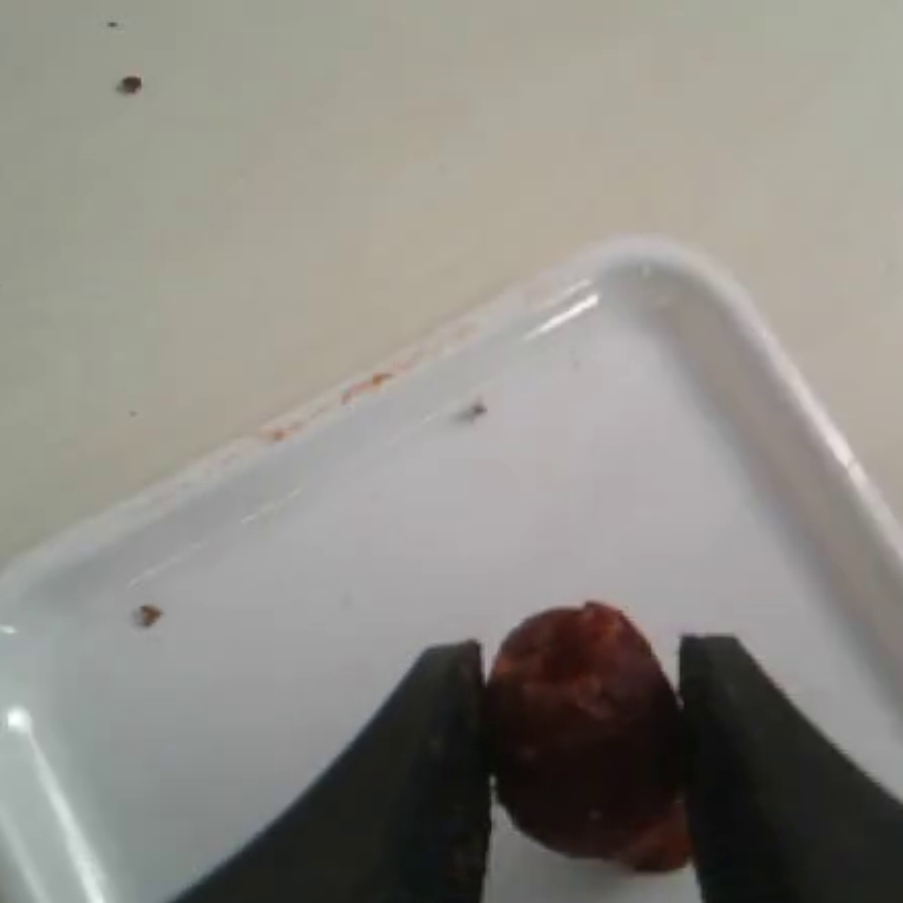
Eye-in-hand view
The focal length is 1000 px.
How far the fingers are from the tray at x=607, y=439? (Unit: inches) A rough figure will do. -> 5in
